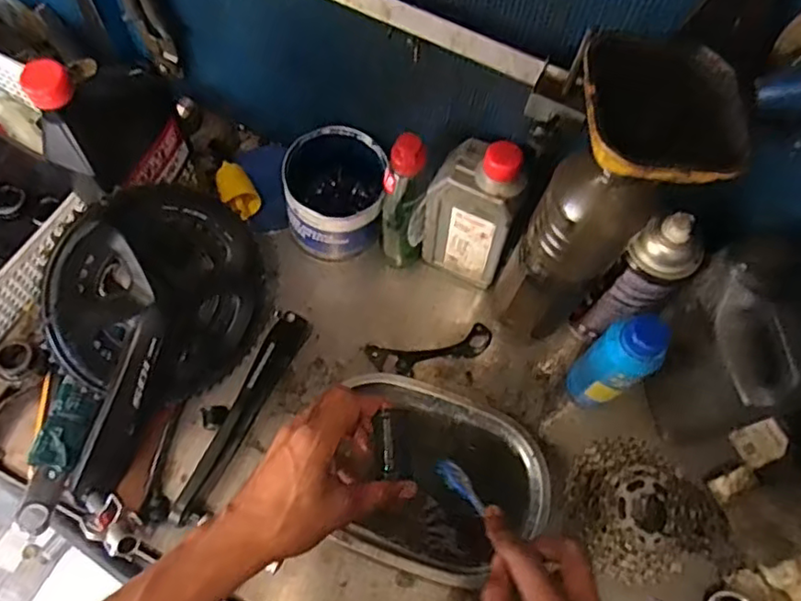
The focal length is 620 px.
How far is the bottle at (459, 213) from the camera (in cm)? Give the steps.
Endpoints: (505, 140), (455, 276)
Real span: about 13.6 cm
Span in pixels = sqrt((505 - 455)^2 + (276 - 140)^2) = 145 px
Depth = focal length * real span / span in pixels = 620 * 13.6 / 145 = 58.2 cm
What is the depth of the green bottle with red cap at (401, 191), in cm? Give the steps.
Endpoints: (407, 132), (400, 267)
Real span: about 13.0 cm
Span in pixels = sqrt((407 - 400)^2 + (267 - 132)^2) = 135 px
Depth = focal length * real span / span in pixels = 620 * 13.0 / 135 = 59.7 cm
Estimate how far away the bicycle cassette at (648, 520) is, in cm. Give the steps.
Endpoints: (566, 517), (725, 517)
Real span: about 14.2 cm
Span in pixels = 725 - 566 = 159 px
Depth = focal length * real span / span in pixels = 620 * 14.2 / 159 = 55.4 cm
